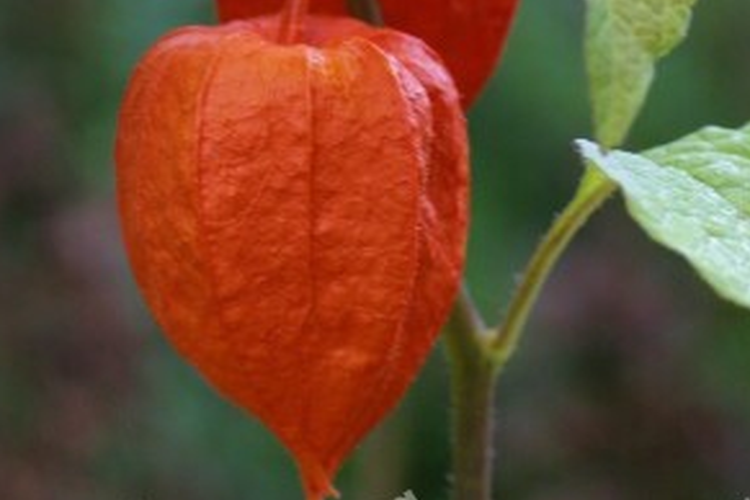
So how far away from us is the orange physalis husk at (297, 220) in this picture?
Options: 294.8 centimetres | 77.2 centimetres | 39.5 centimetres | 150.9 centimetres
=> 39.5 centimetres
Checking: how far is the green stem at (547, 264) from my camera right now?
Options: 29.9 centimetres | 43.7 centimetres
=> 43.7 centimetres
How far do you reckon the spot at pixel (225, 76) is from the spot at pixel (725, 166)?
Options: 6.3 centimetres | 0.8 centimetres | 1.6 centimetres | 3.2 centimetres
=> 6.3 centimetres
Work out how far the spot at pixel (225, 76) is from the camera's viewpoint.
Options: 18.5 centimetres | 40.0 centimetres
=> 40.0 centimetres
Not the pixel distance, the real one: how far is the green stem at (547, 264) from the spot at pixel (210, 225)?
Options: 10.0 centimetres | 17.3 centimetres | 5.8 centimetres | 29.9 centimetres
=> 5.8 centimetres
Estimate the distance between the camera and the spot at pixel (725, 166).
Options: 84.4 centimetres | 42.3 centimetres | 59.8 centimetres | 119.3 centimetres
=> 42.3 centimetres
